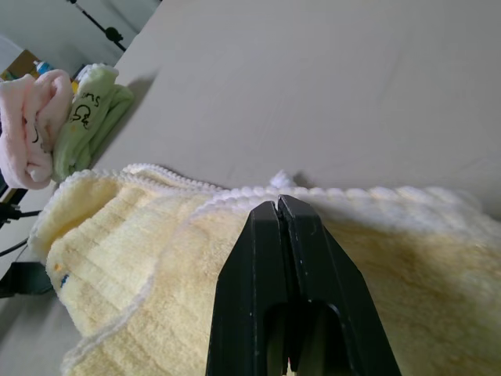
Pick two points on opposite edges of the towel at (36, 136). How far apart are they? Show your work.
Real size ≈ 13.1 cm
Endpoints: (36, 80), (36, 188)
Size in pixels = 188 - 80 = 108 px
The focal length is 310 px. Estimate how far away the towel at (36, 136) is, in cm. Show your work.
Depth = focal length × real size / size in pixels = 310 × 13.1 / 108 = 37.6 cm
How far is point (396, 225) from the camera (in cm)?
8.7
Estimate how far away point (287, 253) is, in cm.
7.1
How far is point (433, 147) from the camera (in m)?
0.119
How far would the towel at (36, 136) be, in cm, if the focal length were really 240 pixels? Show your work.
Depth = focal length × real size / size in pixels = 240 × 13.1 / 108 = 29.1 cm
